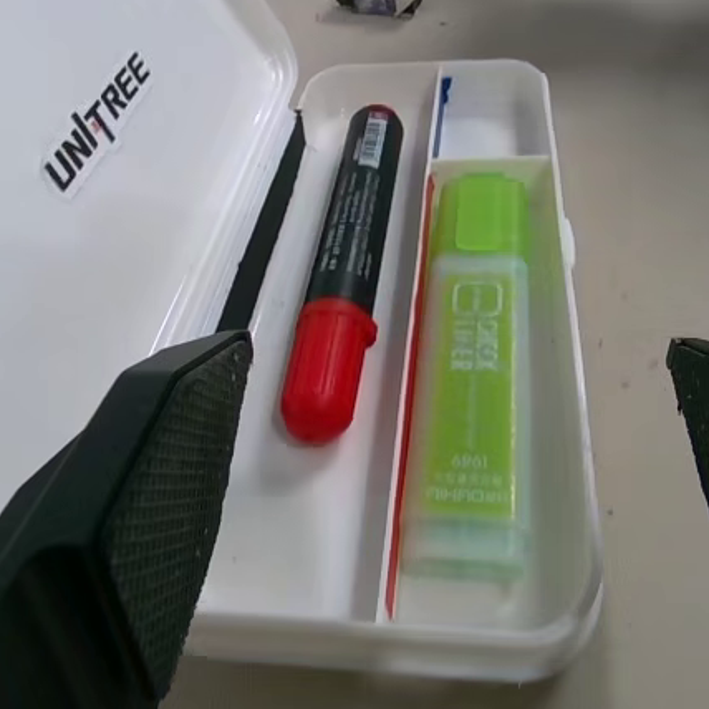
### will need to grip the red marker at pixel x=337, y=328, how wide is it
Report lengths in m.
Looks like 0.017 metres.

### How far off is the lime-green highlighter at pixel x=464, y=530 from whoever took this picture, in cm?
12.2 centimetres from the camera.

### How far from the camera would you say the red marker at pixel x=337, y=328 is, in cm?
I'd say 15.6 centimetres.

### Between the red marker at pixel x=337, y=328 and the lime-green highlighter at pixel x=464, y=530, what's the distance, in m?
Roughly 0.058 metres in a straight line.

